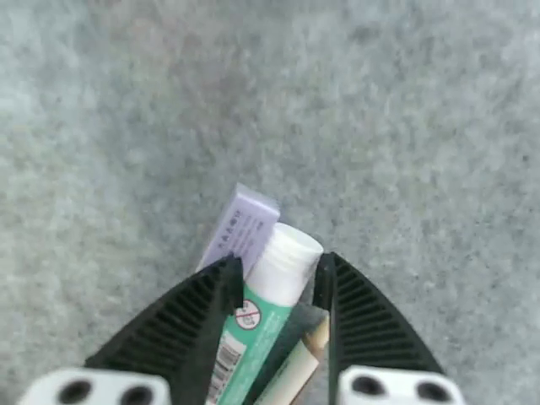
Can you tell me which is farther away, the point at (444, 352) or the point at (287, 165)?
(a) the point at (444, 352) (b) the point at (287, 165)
a
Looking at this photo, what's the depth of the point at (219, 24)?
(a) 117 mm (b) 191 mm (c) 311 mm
a
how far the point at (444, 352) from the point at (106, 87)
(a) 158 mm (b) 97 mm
a
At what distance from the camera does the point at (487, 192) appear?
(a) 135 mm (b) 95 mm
a
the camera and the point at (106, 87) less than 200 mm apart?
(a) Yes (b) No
a
